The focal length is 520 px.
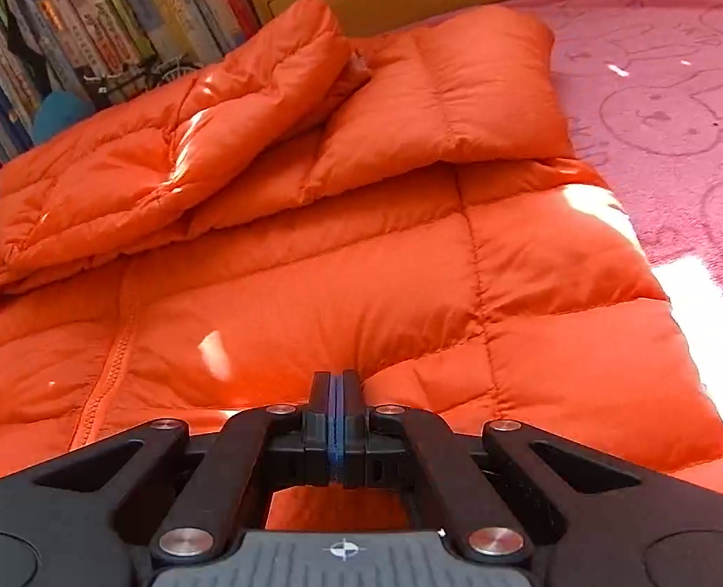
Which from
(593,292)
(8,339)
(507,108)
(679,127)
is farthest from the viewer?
(8,339)

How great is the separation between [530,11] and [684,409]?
388 millimetres

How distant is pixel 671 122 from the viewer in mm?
217

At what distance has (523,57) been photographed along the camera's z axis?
0.208 meters

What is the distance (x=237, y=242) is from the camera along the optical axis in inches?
8.76

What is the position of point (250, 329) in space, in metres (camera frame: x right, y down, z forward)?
(-0.040, 0.013, 0.187)

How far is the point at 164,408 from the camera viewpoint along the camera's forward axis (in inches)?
7.19

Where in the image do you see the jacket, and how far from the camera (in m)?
(332, 285), 0.184 m

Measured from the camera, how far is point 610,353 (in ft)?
0.421

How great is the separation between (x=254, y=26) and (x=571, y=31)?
0.950 feet

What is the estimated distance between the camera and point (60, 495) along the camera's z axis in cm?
6.2

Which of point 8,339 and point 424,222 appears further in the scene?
point 8,339

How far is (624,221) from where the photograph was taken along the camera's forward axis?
15.9cm

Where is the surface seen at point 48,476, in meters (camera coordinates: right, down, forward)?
(-0.049, 0.030, 0.069)

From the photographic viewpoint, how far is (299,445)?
3.87 inches

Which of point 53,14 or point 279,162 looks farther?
point 53,14

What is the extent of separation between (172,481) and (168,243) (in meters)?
0.176

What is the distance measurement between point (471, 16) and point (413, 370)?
0.201 metres
